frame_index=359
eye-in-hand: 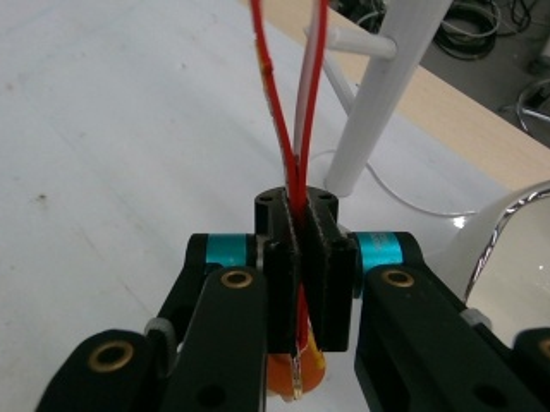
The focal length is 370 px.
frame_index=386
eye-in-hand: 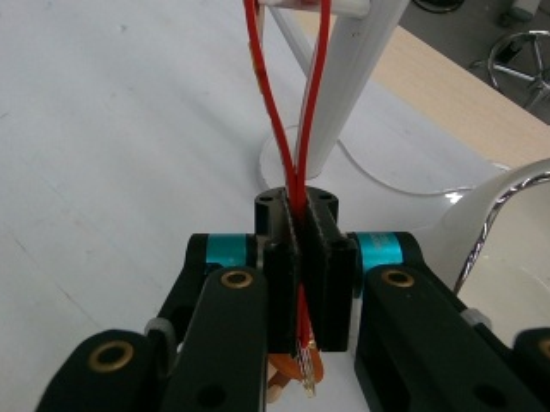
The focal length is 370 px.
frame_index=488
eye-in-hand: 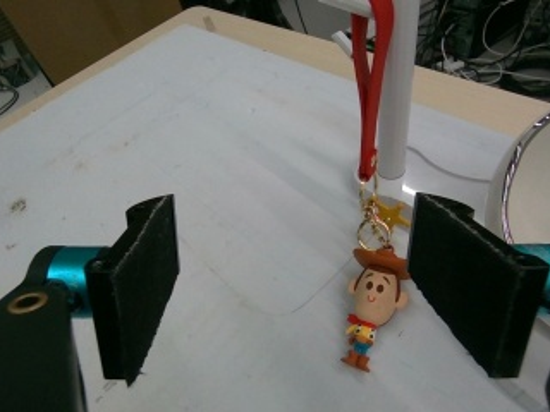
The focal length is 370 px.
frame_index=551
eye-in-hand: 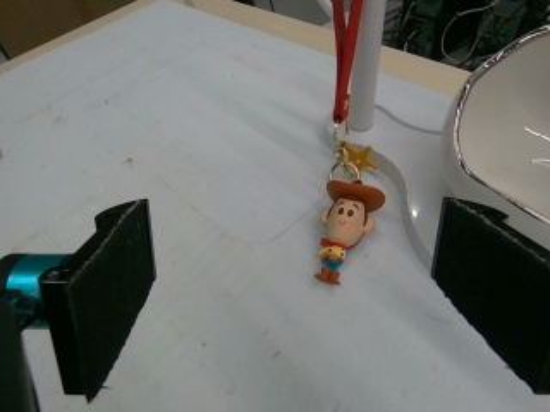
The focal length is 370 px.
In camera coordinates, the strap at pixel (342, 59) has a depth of 0.25 meters.
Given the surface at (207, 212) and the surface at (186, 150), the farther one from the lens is the surface at (186, 150).
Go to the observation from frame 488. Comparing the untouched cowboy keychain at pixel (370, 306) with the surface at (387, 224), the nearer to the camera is the untouched cowboy keychain at pixel (370, 306).
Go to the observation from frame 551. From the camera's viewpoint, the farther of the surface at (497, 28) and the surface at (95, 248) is the surface at (497, 28).
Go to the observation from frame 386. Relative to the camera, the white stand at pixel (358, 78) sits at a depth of 0.14 meters.
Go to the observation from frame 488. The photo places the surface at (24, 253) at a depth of 0.33 meters.
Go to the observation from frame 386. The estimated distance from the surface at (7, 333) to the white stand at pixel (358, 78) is 0.21 meters.
